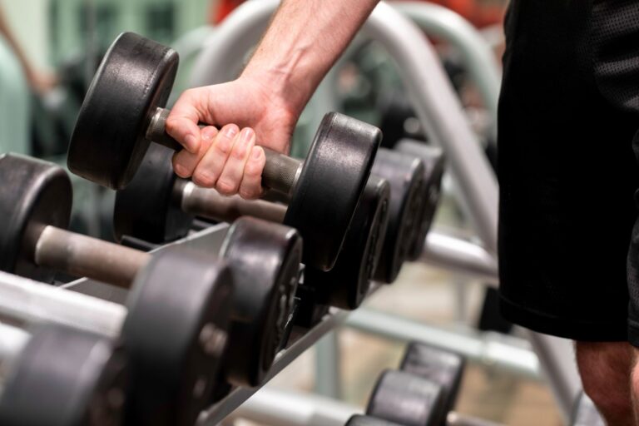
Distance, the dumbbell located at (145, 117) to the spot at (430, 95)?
About 0.53 m.
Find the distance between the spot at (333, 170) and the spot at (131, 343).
About 0.30 m.
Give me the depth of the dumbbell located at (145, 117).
About 1.24 m.
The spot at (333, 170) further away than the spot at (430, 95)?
No.
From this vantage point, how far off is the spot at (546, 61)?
About 1.32 m.
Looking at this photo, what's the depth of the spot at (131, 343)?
About 1.00 m.
